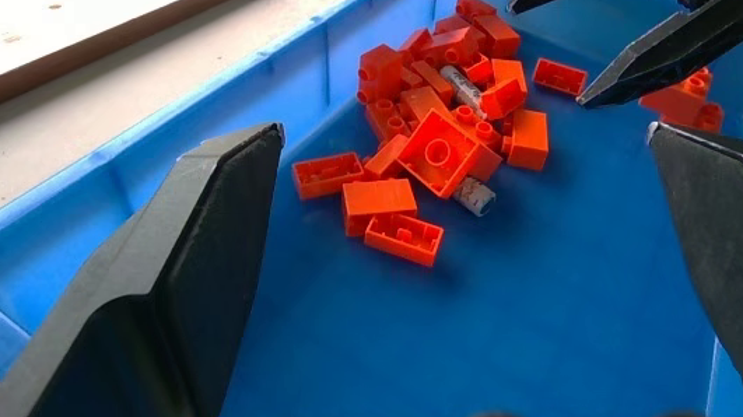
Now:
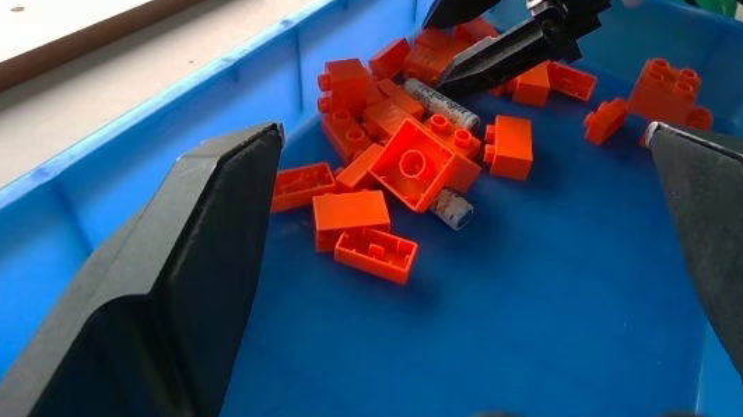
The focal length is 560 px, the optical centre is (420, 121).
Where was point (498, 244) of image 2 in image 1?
[519, 230]
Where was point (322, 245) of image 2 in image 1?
[352, 230]
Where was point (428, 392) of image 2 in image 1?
[457, 366]
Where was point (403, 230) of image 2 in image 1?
[430, 215]
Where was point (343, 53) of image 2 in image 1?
[367, 49]
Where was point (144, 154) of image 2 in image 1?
[188, 141]
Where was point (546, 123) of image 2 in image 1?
[564, 116]
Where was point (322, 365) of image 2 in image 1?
[356, 341]
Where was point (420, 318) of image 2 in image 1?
[447, 298]
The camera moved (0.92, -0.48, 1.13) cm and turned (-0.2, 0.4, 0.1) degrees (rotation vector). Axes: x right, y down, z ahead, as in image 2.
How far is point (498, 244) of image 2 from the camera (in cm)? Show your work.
Match in image 1: (519, 230)
Lens distortion: small
With the camera's turn undone = (519, 230) rotated by (0.2, -0.4, -0.1) degrees = (515, 228)
Parallax in x = 515 − 498 = 17 px
Pixels from centre = 515 − 420 = 95 px
Depth = (focal length × move right − pixels from centre × move ahead) / parallax = (560 × 0.92 − 95 × 1.13) / 17 = (515.2 − 107.35) / 17 = 407.85 / 17 = 24.0 cm
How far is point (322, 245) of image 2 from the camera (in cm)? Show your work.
Match in image 1: (352, 230)
Lens distortion: small
With the camera's turn undone = (352, 230) rotated by (0.2, -0.4, -0.1) degrees = (348, 228)
Parallax in x = 348 − 322 = 26 px
Pixels from centre = 348 − 420 = -72 px
Depth = (focal length × move right − pixels from centre × move ahead) / parallax = (560 × 0.92 − (-72) × 1.13) / 26 = (515.2 − (-81.36)) / 26 = 596.56 / 26 = 22.9 cm
